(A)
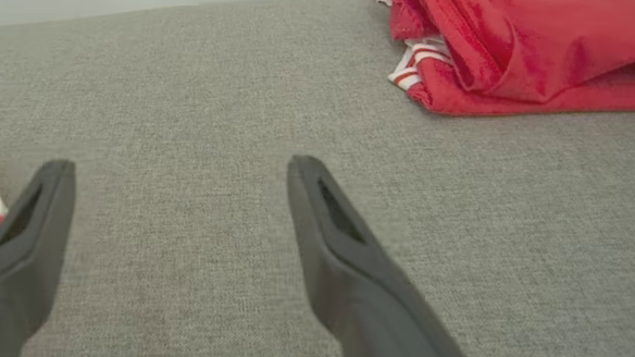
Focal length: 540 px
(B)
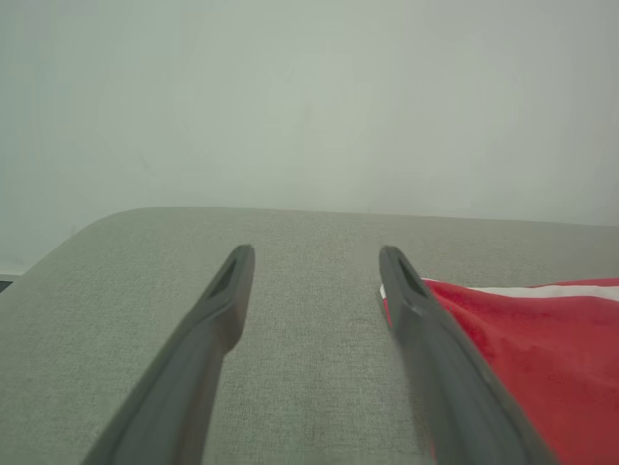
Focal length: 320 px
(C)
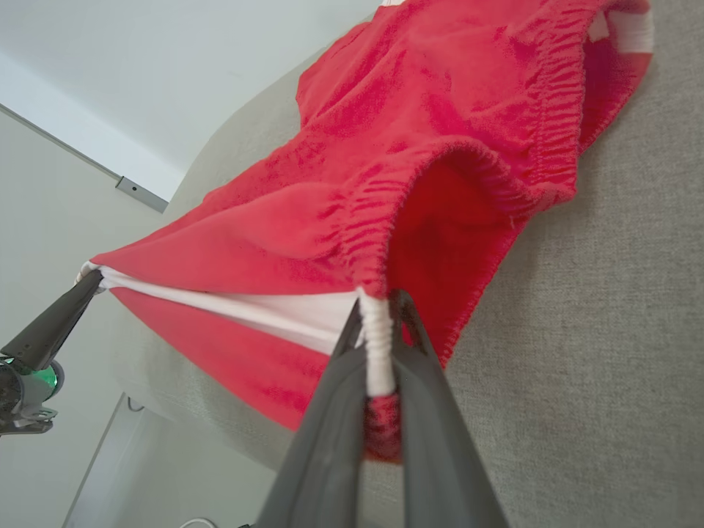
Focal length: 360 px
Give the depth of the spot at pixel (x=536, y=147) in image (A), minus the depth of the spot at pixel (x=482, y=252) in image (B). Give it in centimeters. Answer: -12.2 cm.
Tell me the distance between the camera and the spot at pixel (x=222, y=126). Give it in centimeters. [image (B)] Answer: 60.4 cm.
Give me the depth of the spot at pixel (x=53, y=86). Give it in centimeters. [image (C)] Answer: 96.7 cm.
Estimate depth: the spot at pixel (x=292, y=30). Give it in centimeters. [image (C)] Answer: 67.3 cm.
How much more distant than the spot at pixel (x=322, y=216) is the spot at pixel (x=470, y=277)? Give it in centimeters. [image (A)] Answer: 10.9 cm.
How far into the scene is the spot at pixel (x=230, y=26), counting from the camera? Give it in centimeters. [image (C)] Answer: 70.8 cm.
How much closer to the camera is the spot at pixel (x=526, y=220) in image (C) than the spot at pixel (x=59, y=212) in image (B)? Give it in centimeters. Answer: 52.3 cm.
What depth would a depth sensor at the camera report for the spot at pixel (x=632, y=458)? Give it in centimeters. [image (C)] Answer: 9.8 cm.
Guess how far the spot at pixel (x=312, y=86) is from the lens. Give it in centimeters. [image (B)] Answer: 58.0 cm.
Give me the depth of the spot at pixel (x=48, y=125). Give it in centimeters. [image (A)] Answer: 25.8 cm.
